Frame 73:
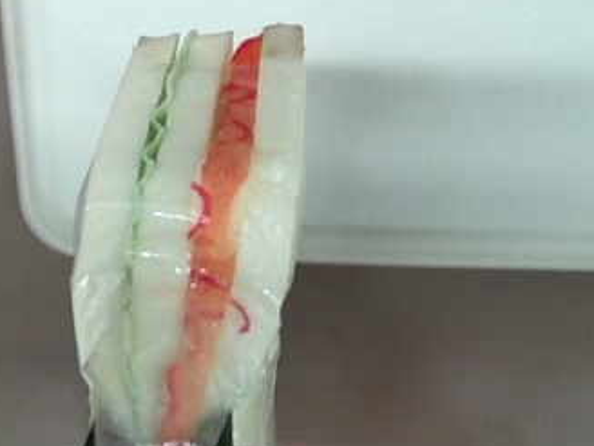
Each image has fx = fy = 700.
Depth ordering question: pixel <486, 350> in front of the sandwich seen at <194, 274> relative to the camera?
No.

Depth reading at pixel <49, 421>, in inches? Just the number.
18.0

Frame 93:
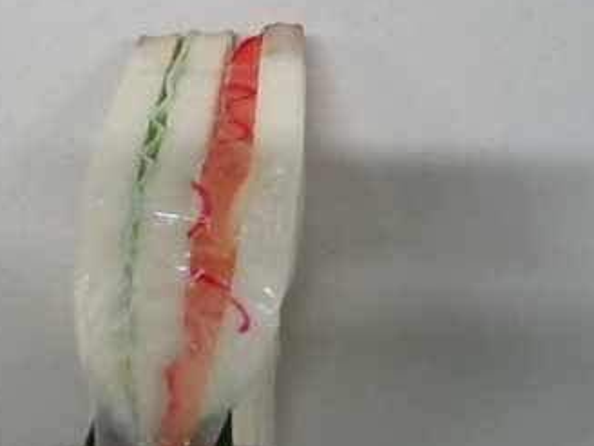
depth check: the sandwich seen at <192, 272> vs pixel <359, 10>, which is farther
pixel <359, 10>

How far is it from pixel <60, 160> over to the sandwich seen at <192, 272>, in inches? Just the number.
3.8

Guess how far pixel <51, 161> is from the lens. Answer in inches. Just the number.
8.3

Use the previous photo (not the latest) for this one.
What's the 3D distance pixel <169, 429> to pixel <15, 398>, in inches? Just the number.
14.4

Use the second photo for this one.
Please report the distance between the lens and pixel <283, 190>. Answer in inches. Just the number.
5.9

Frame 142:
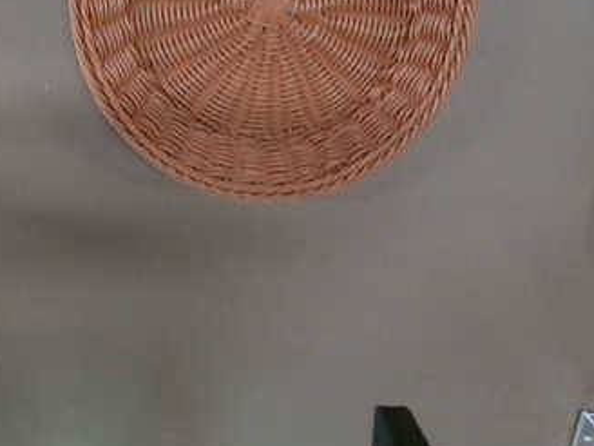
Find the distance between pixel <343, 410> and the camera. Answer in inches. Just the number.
27.7

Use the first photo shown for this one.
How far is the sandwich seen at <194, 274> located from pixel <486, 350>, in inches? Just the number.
13.7

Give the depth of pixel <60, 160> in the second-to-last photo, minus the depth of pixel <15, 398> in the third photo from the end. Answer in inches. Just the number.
-9.3

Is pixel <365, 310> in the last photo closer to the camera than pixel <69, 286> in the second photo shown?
No.

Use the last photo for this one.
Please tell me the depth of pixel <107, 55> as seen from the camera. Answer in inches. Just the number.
20.3

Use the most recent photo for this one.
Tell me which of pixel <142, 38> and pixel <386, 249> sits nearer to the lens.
pixel <142, 38>

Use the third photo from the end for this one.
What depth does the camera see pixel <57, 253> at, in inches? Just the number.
16.0

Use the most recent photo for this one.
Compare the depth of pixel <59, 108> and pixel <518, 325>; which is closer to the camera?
pixel <59, 108>

